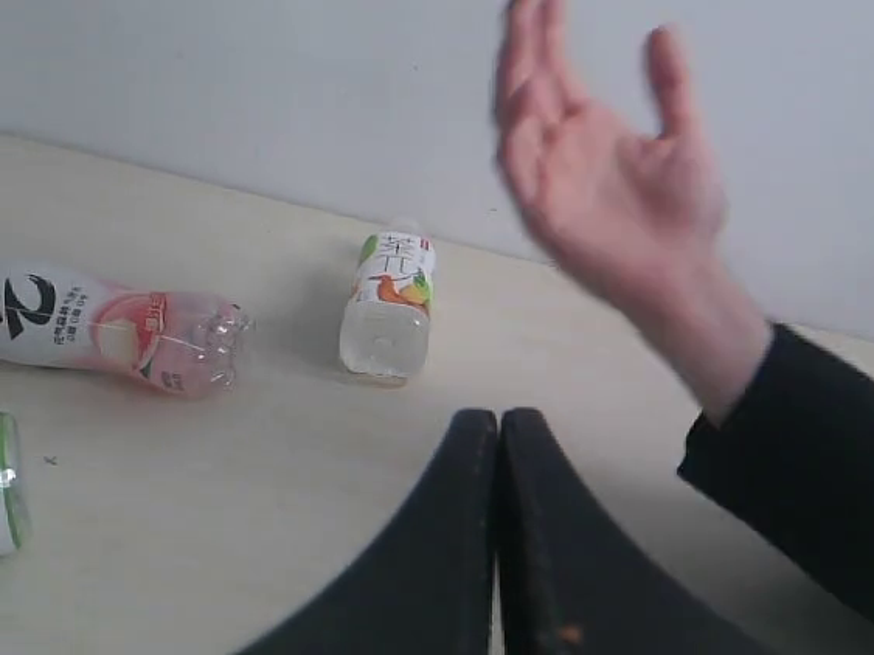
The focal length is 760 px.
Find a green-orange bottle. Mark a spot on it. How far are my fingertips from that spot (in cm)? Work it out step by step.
Where the fingertips would meet: at (490, 455), depth ~ 12.0 cm
Green-orange bottle: at (388, 306), depth ~ 53.2 cm
Forward = object depth - fingertip depth = 53.2 - 12.0 = 41.2 cm
Right of the fingertips ~ -7.3 cm
Down from the fingertips ~ 0.6 cm
Total distance = sqrt(forward**2 + right**2 + down**2) = sqrt(41.2**2 + (-7.3)**2 + 0.6**2) = 41.8 cm
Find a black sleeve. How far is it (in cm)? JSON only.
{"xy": [870, 485], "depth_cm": 31.5}
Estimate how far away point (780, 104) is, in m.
0.63
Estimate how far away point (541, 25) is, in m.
0.35
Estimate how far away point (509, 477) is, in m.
0.10
